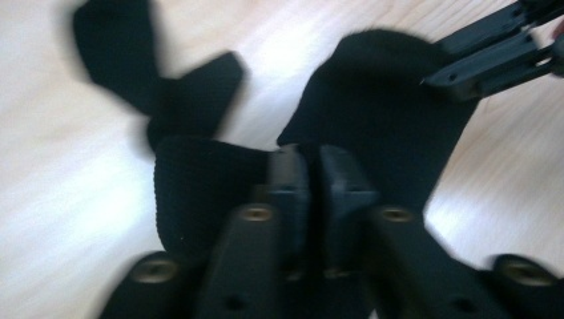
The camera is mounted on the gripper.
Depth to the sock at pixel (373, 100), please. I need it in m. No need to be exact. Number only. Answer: 0.12
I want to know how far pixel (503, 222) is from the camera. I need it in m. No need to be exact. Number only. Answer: 0.22
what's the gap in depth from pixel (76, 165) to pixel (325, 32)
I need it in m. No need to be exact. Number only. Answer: 0.04
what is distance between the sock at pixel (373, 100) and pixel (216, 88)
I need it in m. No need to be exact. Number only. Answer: 0.15
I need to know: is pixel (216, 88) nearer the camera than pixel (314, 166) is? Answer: no
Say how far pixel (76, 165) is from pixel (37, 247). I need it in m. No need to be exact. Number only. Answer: 0.06
